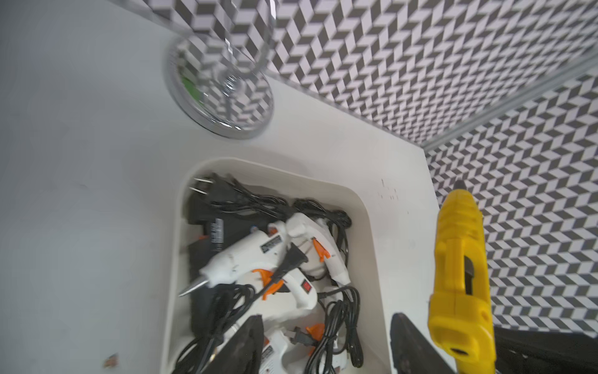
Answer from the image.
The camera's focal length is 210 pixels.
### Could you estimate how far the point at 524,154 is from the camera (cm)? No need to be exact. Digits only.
60

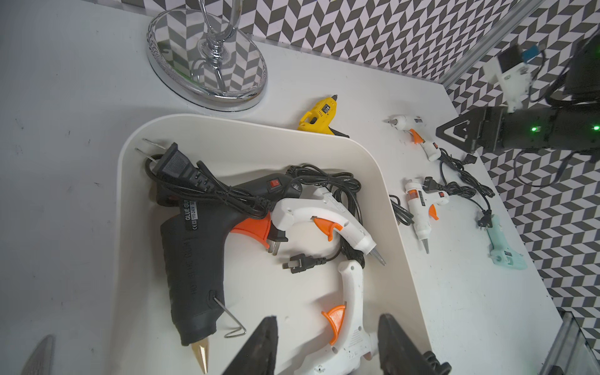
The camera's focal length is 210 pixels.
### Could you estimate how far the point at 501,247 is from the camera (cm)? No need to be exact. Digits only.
47

